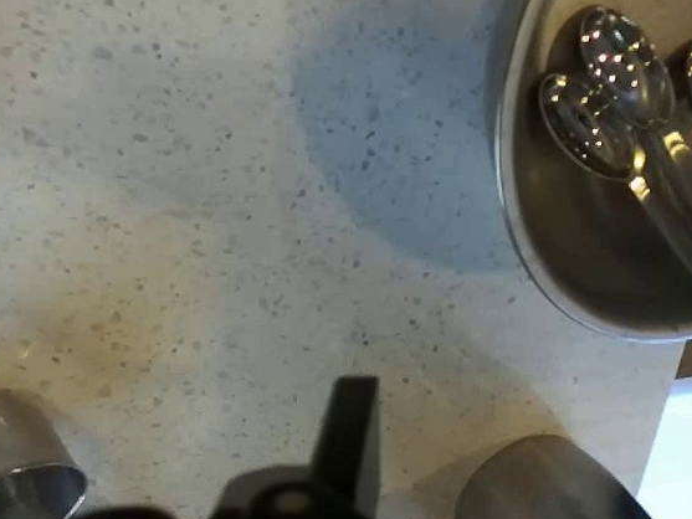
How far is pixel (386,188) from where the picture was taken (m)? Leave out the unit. 0.351
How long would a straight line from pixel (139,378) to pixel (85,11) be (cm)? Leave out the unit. 13.3
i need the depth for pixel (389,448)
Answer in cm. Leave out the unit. 41.0
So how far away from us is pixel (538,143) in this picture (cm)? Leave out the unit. 35.7
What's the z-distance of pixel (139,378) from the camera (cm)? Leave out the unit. 34.8
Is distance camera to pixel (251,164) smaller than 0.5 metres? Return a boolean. true
